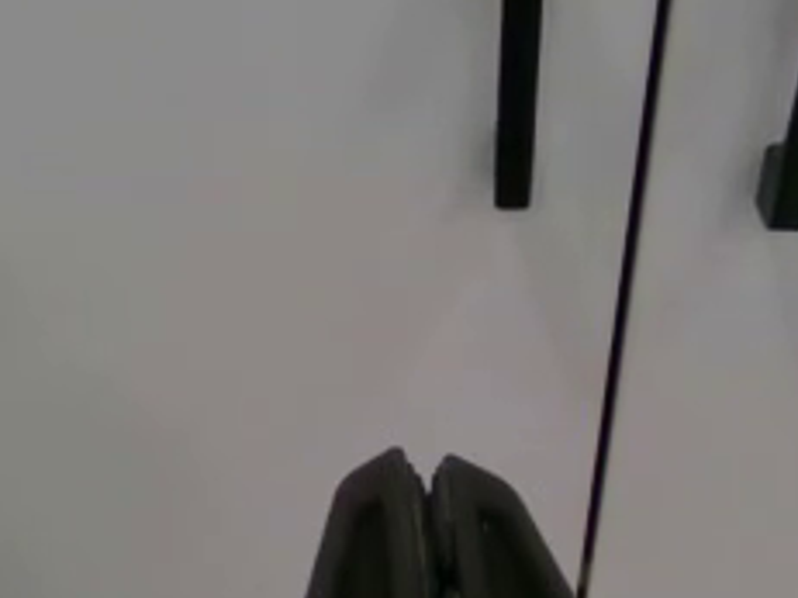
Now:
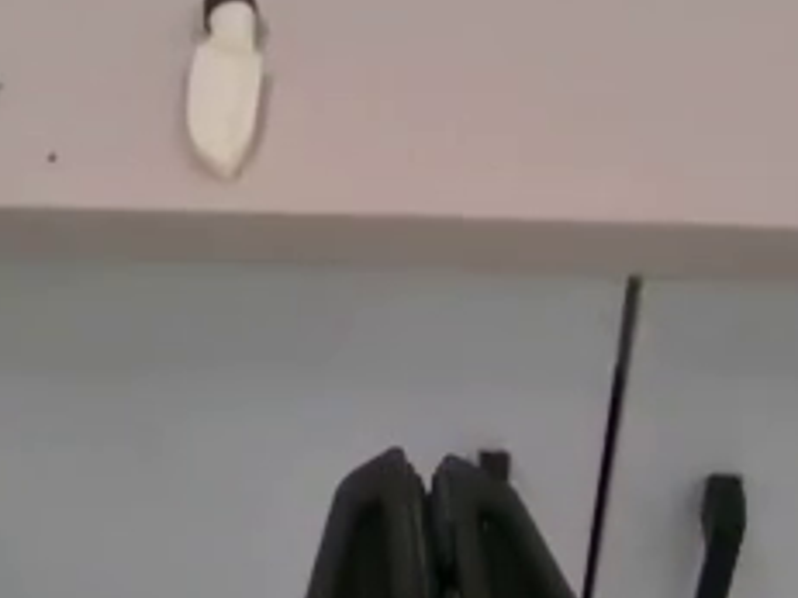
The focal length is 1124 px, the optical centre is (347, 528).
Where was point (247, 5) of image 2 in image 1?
out of view
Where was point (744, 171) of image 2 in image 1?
out of view
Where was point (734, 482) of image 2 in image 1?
out of view
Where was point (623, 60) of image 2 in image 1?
out of view
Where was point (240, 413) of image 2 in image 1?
out of view
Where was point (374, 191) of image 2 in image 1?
out of view
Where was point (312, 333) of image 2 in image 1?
out of view
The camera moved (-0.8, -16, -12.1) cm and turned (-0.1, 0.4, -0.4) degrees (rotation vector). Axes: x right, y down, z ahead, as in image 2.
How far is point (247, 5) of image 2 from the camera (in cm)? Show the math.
Same point in image 1: out of view, so can't triangulate
Estimated depth ≈ 48.4 cm
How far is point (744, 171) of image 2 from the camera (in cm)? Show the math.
Same point in image 1: out of view, so can't triangulate
Estimated depth ≈ 35.8 cm
